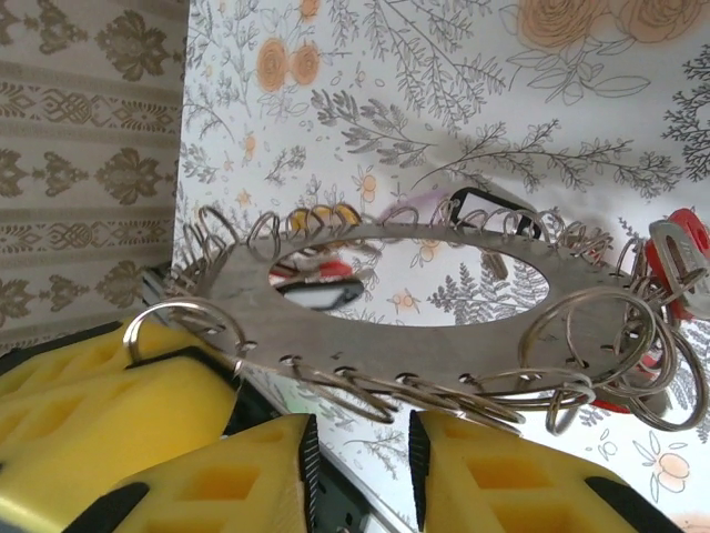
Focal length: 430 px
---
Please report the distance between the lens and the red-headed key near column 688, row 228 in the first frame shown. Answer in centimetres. 16.9 cm.
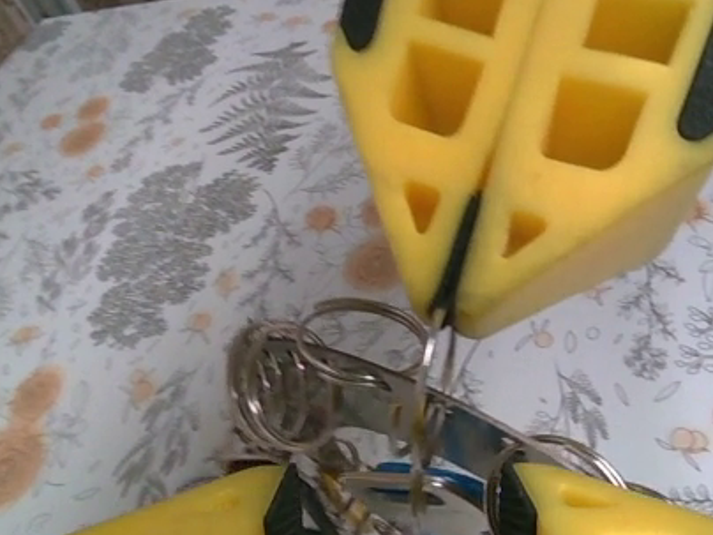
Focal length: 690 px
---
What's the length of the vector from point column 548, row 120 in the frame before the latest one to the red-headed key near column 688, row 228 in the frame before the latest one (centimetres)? 7.5 cm.
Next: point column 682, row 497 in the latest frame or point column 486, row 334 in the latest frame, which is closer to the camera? Point column 486, row 334 in the latest frame.
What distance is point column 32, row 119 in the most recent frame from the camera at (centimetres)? 60.0 cm.
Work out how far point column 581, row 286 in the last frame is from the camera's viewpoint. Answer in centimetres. 9.5 cm.
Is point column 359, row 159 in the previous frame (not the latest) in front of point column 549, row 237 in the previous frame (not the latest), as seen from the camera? No.
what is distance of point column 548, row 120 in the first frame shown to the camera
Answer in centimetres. 20.2 cm.
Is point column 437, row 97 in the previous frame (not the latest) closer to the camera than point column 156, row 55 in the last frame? Yes.
